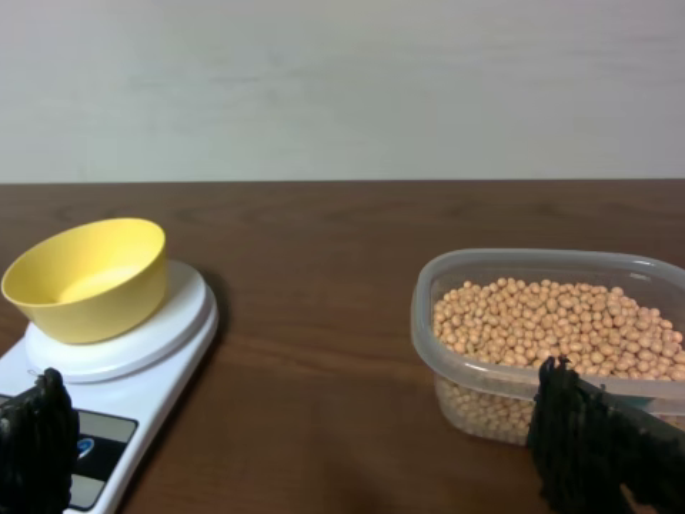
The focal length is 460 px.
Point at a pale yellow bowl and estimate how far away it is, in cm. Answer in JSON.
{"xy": [86, 283], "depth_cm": 38.1}
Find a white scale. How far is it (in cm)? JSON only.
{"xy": [126, 371], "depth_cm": 30.6}
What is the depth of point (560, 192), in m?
0.507
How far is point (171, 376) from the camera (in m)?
0.309
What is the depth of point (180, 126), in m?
0.633
